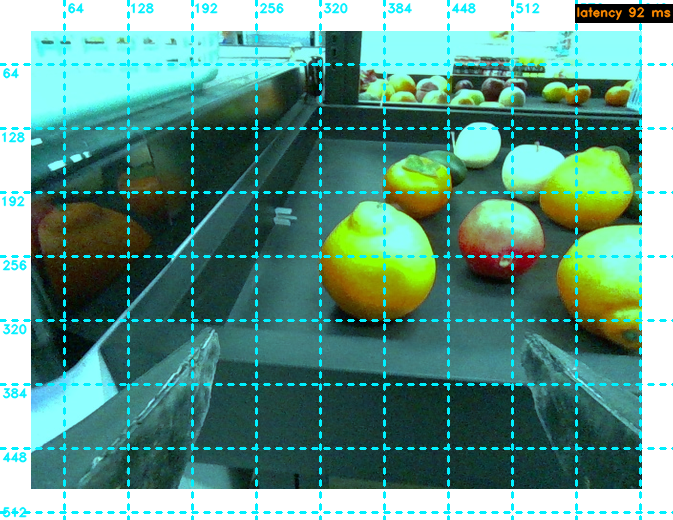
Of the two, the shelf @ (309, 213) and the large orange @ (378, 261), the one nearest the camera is the large orange.
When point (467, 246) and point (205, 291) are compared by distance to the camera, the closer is point (205, 291).
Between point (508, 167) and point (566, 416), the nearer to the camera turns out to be point (566, 416).
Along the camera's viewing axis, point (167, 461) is 7.7 cm out.
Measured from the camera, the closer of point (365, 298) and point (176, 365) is point (176, 365).
